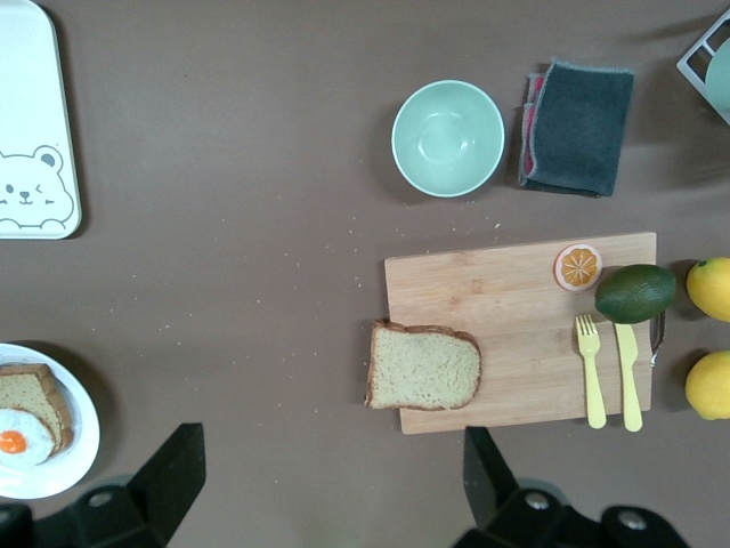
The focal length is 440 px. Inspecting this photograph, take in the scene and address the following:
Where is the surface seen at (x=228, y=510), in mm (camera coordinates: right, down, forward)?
(-203, 344, 641)

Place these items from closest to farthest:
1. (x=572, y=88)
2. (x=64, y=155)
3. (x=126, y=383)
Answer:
1. (x=572, y=88)
2. (x=64, y=155)
3. (x=126, y=383)

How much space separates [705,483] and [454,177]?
1.849ft

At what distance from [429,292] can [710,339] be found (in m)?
0.38

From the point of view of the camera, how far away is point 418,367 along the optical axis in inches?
21.78

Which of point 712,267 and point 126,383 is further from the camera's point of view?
point 126,383

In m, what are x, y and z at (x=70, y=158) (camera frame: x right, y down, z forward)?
(-0.361, -0.143, 0.531)

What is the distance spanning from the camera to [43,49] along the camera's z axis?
1.655ft

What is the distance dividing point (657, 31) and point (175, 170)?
0.58 meters

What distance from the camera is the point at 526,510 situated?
0.10 metres

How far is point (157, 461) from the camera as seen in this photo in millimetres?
123

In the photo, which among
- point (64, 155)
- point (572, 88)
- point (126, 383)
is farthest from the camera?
point (126, 383)

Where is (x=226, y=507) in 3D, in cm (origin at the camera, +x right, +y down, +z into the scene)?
(-20.6, 33.8, 64.0)

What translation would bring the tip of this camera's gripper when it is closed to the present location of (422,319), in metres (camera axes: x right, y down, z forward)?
(0.081, -0.005, 0.397)

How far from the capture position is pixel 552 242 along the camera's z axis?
53.8 centimetres

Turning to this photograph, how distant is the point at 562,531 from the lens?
0.317 feet

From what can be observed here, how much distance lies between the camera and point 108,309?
1.895ft

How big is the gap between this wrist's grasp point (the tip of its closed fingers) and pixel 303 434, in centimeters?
48.3

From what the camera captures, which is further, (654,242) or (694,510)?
(694,510)

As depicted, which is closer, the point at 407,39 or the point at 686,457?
the point at 407,39

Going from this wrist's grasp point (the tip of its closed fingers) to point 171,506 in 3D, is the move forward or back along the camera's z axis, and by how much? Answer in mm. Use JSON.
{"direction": "back", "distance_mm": 40}

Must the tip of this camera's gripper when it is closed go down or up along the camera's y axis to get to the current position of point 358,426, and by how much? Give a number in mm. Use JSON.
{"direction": "down", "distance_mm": 148}

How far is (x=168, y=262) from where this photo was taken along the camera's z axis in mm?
562

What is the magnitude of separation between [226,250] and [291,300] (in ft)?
0.34

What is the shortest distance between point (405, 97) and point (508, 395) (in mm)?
398

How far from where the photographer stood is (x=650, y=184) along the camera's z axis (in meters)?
0.53

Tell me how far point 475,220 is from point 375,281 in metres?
0.14
